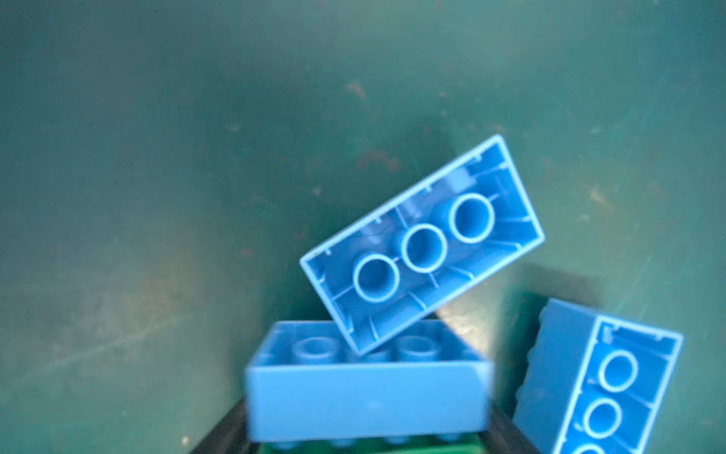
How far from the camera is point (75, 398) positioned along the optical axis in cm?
9.0

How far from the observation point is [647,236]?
0.334 feet

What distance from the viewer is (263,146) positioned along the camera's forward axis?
0.086m

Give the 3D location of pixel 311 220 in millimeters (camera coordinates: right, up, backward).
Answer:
(-17, 6, -90)

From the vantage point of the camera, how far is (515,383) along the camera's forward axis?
10.4 centimetres

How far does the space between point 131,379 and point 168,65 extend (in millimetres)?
101

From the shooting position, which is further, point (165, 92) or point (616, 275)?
point (616, 275)

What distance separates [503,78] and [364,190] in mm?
62

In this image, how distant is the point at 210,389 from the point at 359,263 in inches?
2.85

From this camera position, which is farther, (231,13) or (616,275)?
(616,275)

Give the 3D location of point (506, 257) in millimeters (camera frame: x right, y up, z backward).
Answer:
(44, -5, -76)

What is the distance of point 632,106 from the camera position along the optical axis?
9.5 centimetres

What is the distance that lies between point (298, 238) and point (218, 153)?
0.037 meters

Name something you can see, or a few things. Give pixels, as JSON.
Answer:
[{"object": "light blue brick", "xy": [366, 384]}]

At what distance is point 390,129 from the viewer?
3.49 inches

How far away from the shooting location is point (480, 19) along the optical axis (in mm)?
87

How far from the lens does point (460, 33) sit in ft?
0.286
